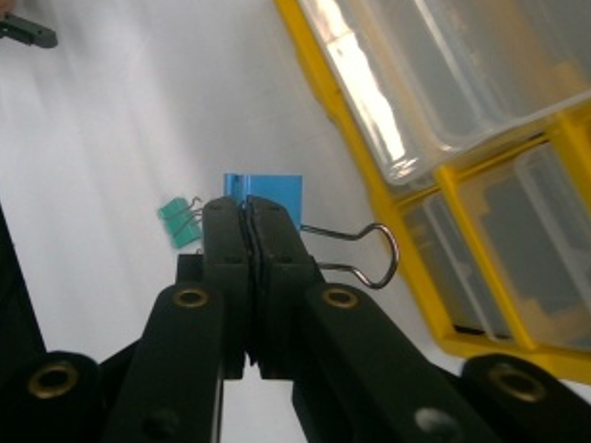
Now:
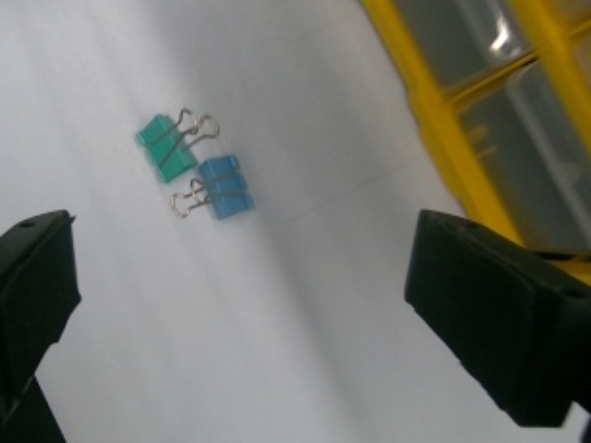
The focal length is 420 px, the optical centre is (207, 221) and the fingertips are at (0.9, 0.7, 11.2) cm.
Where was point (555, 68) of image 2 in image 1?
[450, 198]
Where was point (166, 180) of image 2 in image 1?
[178, 246]
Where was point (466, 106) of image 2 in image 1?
[406, 211]
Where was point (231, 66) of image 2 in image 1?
[234, 165]
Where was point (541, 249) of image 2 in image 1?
[464, 325]
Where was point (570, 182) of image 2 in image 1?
[465, 275]
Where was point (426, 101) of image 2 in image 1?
[379, 201]
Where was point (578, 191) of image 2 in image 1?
[470, 282]
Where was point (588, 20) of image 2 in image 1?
[467, 170]
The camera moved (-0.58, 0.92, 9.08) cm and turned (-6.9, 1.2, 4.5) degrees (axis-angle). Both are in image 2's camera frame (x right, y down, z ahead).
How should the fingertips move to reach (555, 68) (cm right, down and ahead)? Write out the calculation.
Same point in image 1: (450, 198)
Lens distortion: small
Without the rotation = (450, 198) rotated by (6.9, -1.2, -4.5) degrees = (438, 128)
Disparity in x = 438 - 555 = -117 px
Pixels from centre = 438 - 207 = 231 px
Depth = (focal length × move right - pixels from centre × move ahead) / disparity = (420 × (-0.58) - 231 × 9.08) / (-117) = (-243.6 - 2097.48) / (-117) = -2341.08 / (-117) = 20.0 cm
Right of the camera ≈ 16.8 cm
Down from the camera ≈ -7.4 cm
Offset = (right, down, depth) - fingertips = (16.8, -7.4, 20.0) - (0.9, 0.7, 11.2) = (15.9, -8.1, 8.8) cm
Would closing now pinch that exact spot? no
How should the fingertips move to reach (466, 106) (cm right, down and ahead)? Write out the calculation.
Same point in image 1: (406, 211)
Lens distortion: small
Without the rotation = (406, 211) rotated by (6.9, -1.2, -4.5) degrees = (394, 145)
Disparity in x = 394 - 466 = -72 px
Pixels from centre = 394 - 207 = 187 px
Depth = (focal length × move right - pixels from centre × move ahead) / disparity = (420 × (-0.58) - 187 × 9.08) / (-72) = (-243.6 - 1697.96) / (-72) = -1941.56 / (-72) = 27.0 cm
Right of the camera ≈ 16.9 cm
Down from the camera ≈ -7.4 cm
Offset = (right, down, depth) - fingertips = (16.9, -7.4, 27.0) - (0.9, 0.7, 11.2) = (16.0, -8.1, 15.8) cm
Would closing now pinch that exact spot? no
